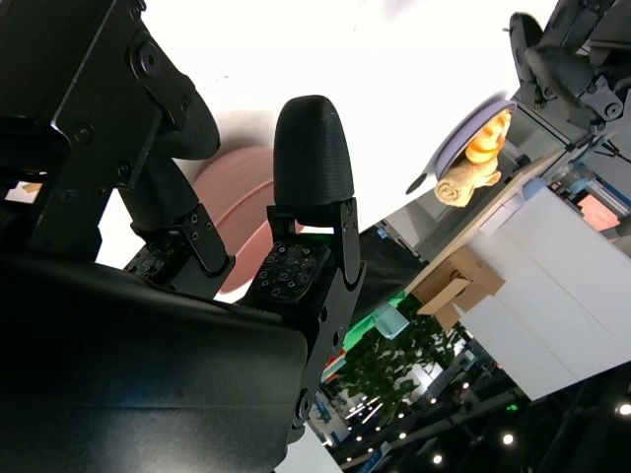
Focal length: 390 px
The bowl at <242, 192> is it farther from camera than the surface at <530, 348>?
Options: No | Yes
No
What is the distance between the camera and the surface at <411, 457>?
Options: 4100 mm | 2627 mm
4100 mm
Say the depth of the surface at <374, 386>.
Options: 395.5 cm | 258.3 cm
395.5 cm
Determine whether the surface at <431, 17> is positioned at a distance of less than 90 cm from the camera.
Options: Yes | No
Yes
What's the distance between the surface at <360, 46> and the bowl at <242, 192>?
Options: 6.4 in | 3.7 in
6.4 in
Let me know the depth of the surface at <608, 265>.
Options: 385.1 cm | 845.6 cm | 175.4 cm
175.4 cm
